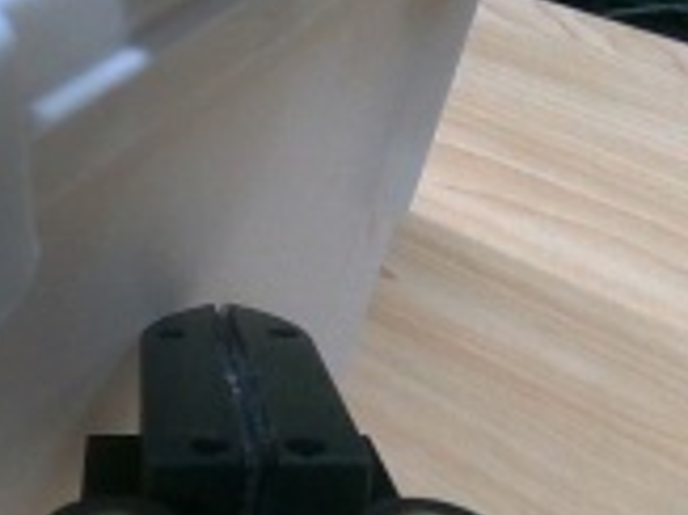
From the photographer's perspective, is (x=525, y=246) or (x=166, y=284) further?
(x=525, y=246)

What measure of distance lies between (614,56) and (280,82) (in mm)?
283

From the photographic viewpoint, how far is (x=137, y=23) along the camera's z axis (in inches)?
2.97

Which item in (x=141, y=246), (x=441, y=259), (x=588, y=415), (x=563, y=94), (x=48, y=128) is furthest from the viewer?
(x=563, y=94)

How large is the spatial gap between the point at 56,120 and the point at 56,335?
0.024 meters

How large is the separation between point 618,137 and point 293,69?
23.1 centimetres

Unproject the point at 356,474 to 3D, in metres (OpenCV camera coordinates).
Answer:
(0.001, 0.018, 0.078)

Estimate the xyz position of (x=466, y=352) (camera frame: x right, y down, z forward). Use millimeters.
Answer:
(27, 23, 228)

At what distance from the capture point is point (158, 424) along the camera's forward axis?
81mm

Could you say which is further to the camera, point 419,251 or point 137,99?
point 419,251

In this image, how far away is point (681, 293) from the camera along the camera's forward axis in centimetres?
26.2

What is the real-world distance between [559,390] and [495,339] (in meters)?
0.019

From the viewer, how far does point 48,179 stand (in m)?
0.073

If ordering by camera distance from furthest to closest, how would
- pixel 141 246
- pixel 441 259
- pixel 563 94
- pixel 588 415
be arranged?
1. pixel 563 94
2. pixel 441 259
3. pixel 588 415
4. pixel 141 246

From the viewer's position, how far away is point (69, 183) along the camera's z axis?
0.076m

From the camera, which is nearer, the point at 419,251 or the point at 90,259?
the point at 90,259

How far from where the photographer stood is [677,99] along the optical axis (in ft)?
1.140

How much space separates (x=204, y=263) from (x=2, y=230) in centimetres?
4.7

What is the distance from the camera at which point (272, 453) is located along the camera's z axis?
7.8 cm

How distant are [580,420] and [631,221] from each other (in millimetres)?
84

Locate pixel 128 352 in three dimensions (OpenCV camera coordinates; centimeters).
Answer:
(-2.4, 1.1, 10.0)

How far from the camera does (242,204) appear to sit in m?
0.115

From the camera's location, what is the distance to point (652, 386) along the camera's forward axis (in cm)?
23.2
